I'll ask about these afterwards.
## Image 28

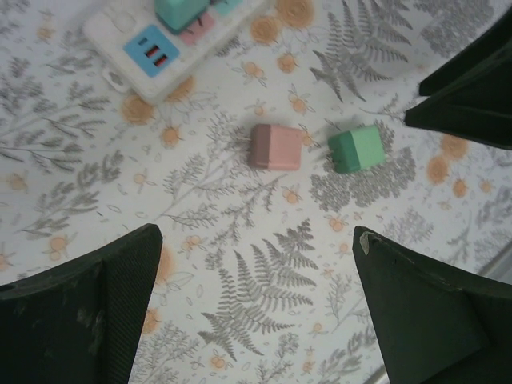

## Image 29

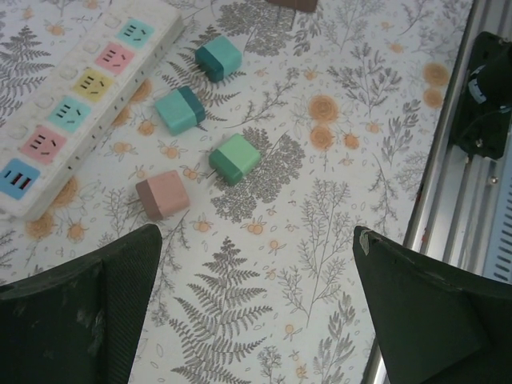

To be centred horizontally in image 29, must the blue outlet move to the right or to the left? right
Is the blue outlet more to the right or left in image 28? left
